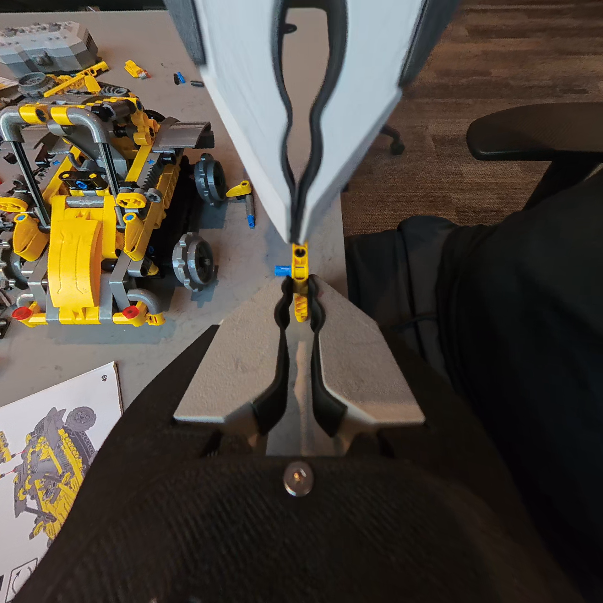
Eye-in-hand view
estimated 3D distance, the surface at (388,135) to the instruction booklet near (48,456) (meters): 1.49
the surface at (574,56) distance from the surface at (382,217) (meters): 1.95
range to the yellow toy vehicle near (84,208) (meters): 0.15
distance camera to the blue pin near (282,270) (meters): 0.12
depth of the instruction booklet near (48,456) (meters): 0.14
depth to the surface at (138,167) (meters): 0.17
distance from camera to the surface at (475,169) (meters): 1.22
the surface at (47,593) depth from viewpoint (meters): 0.04
